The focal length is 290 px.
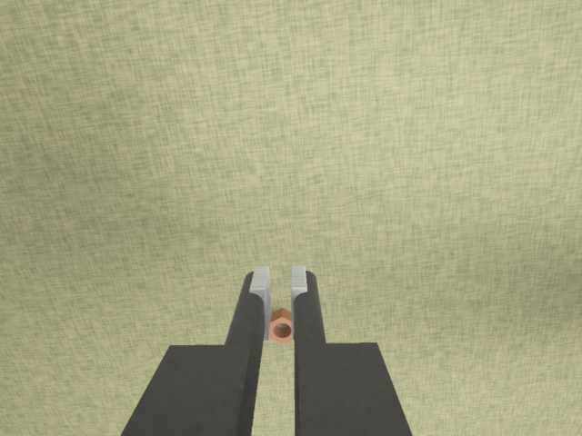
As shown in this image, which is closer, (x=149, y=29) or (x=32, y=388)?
(x=149, y=29)

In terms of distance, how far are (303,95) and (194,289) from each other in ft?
0.622

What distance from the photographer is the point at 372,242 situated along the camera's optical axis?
248mm

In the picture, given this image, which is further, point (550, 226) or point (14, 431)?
point (14, 431)

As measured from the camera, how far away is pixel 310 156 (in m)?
0.225

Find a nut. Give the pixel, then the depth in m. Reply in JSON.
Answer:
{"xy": [278, 331], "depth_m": 0.271}

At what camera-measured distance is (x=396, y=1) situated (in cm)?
19.2

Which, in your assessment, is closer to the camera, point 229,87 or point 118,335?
point 229,87

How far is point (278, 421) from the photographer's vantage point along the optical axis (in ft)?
1.033

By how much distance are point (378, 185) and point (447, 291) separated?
0.121 m

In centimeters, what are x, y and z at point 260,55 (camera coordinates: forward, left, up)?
(20.3, 2.1, 11.4)

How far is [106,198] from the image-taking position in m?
0.237

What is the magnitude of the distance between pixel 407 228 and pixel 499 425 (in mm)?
262

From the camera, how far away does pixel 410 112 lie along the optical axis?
214 mm

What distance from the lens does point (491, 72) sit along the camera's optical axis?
20.5 cm

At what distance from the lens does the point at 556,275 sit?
256 mm

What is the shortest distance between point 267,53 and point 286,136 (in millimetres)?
58

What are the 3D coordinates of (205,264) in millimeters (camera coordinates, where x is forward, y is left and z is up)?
(255, 76, -41)
